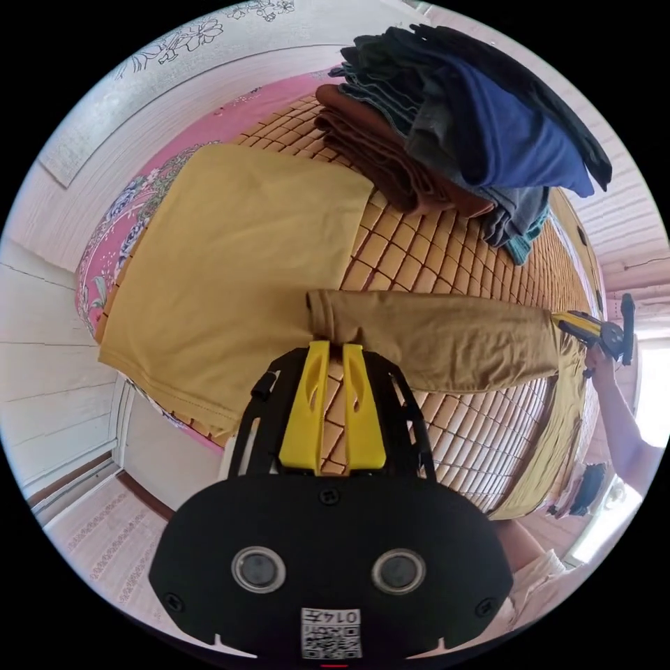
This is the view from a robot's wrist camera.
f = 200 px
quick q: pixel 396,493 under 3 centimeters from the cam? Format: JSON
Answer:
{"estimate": false}
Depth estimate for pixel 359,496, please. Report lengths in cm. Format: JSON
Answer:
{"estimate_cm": 4.5}
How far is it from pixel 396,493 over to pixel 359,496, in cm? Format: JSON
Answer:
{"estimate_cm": 1.1}
